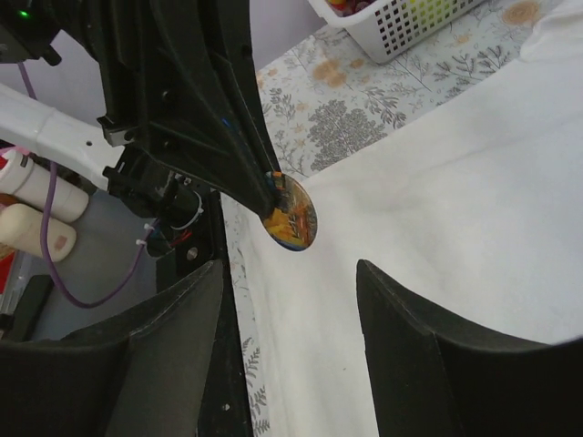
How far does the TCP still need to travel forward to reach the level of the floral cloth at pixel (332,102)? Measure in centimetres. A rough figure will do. Around 39 centimetres forward.
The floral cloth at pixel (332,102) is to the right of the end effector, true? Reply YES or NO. YES
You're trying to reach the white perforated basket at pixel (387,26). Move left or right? Going by the photo, right.
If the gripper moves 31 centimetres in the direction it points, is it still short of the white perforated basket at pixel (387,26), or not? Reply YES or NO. YES
